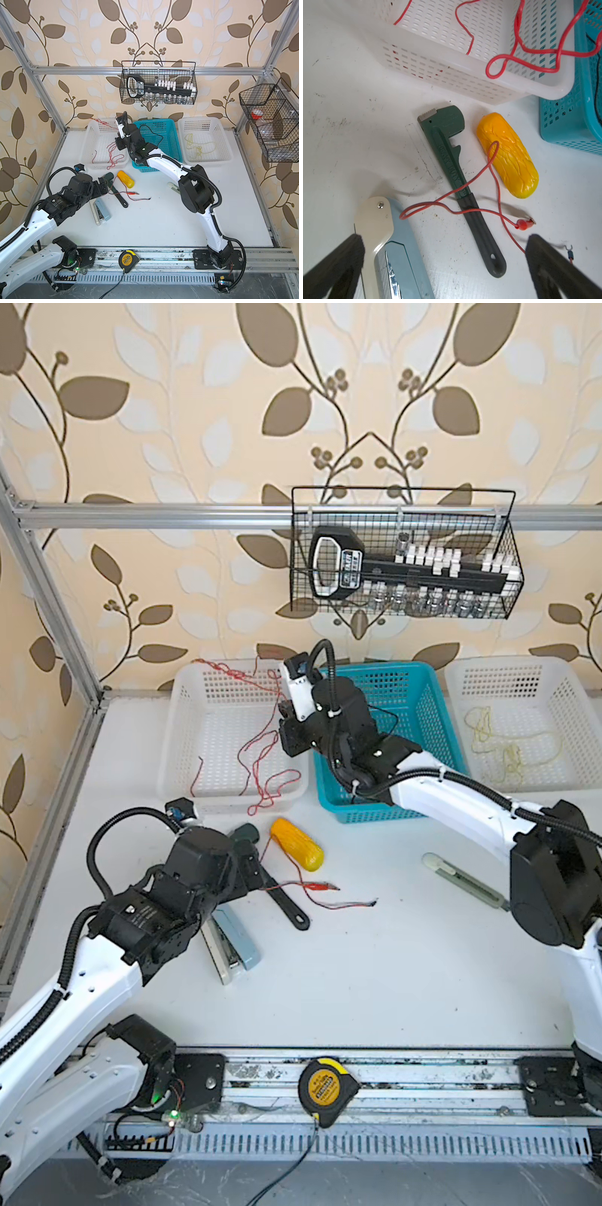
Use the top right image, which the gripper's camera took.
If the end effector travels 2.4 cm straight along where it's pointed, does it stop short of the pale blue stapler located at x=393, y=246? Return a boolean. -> True
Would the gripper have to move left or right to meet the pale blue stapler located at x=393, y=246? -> Left, judging by the image.
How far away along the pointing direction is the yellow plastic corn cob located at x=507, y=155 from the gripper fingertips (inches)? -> 5.2 in.
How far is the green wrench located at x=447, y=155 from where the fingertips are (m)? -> That's about 0.140 m.
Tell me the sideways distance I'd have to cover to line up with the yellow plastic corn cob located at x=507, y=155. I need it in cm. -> 8.5 cm to the right to line up with the yellow plastic corn cob located at x=507, y=155.
